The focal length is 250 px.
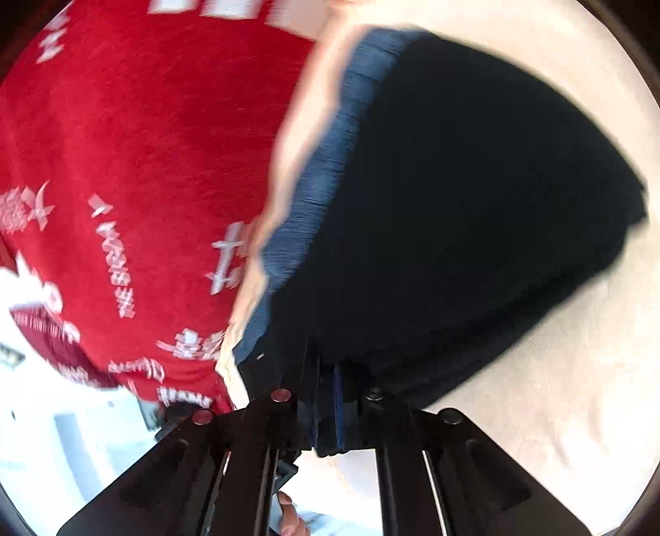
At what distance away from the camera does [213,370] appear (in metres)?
0.671

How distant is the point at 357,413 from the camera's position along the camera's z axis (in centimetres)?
7.6

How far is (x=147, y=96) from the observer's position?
11.9 cm

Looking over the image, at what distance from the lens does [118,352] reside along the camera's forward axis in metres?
0.527
